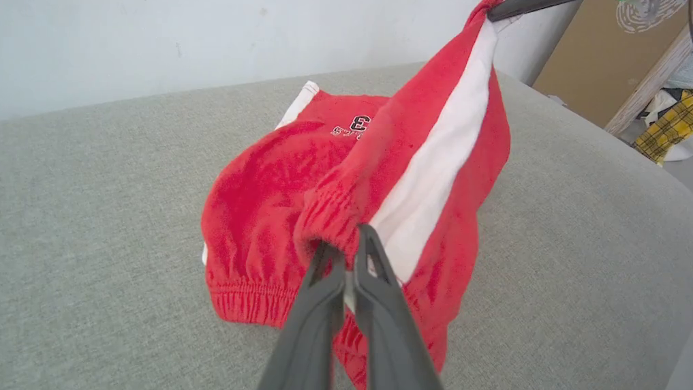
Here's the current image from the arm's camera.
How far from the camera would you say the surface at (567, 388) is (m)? around 0.204 meters
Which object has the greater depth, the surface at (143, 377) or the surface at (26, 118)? the surface at (26, 118)
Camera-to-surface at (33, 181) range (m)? around 0.246 meters
